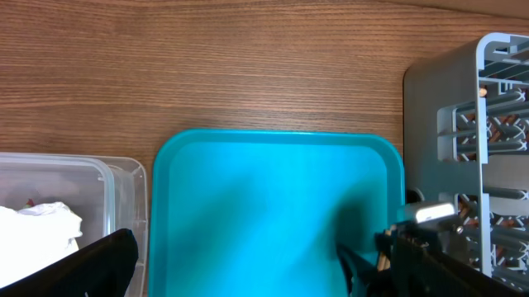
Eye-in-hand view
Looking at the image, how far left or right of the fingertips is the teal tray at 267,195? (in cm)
Right: 0.3 centimeters

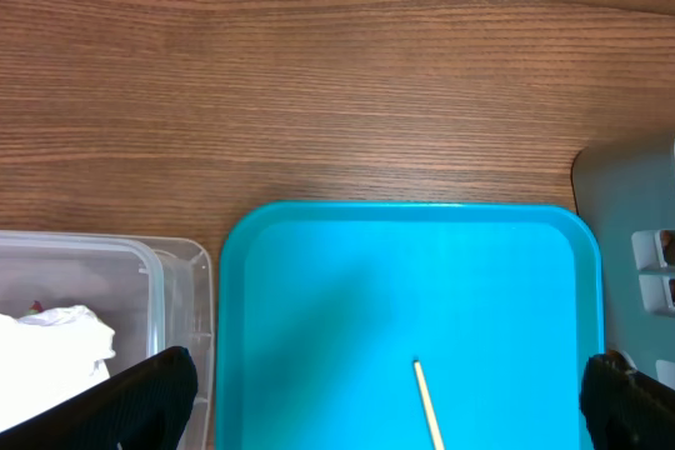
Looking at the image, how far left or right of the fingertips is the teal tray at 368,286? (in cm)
Left: 1.7 centimeters

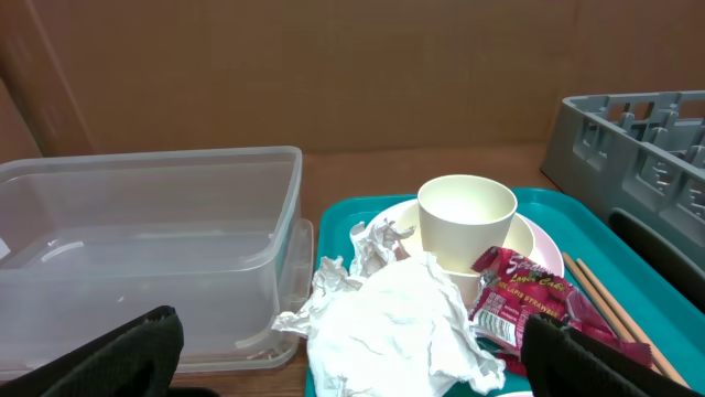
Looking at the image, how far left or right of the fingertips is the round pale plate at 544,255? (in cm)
Right: 18.0 centimeters

